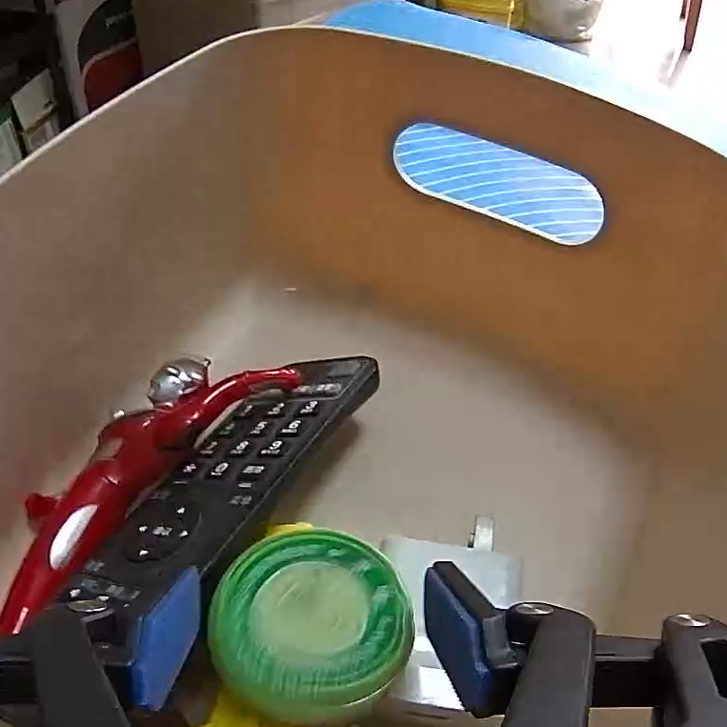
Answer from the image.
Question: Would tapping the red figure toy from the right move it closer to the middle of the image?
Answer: no

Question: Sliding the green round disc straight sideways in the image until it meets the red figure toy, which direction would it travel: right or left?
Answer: left

